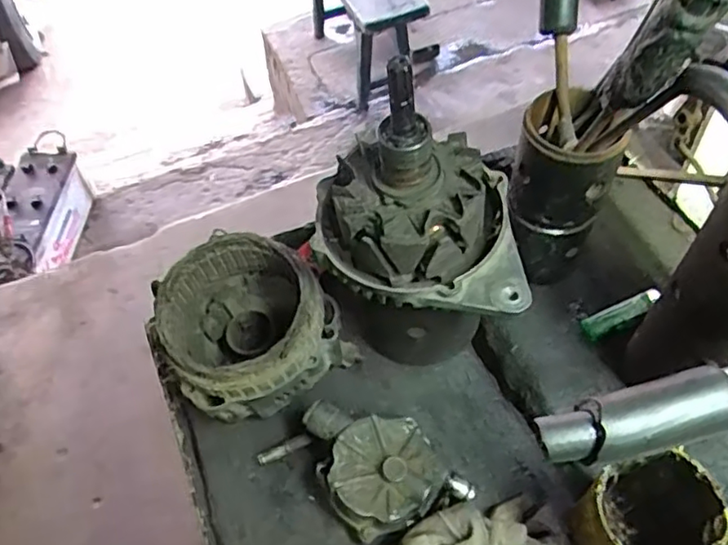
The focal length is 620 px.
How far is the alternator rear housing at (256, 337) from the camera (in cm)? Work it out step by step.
Endpoints: (192, 249), (289, 404)
Actual span ≈ 15.4 cm
Span in pixels = √((289 − 192)² + (404 − 249)²) = 183 px
Distance from the camera = focal length × actual span / span in pixels = 620 × 15.4 / 183 = 52.2 cm
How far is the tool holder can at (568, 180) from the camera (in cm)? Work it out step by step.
Endpoints: (627, 131), (561, 279)
Actual span ≈ 13.9 cm
Span in pixels = √((627 − 561)² + (279 − 131)²) = 162 px
Distance from the camera = focal length × actual span / span in pixels = 620 × 13.9 / 162 = 53.2 cm
